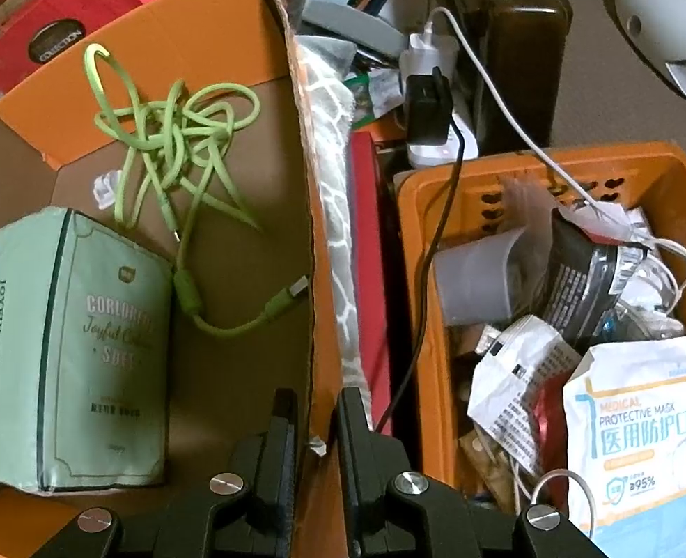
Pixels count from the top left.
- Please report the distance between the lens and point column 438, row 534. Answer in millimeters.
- From where the picture was taken, point column 438, row 534 is about 61 millimeters away.
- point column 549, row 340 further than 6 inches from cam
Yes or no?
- yes
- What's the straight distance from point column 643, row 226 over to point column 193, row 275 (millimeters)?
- From point column 643, row 226 to point column 193, row 275 it is 340 millimeters.
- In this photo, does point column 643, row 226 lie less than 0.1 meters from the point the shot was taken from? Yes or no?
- no
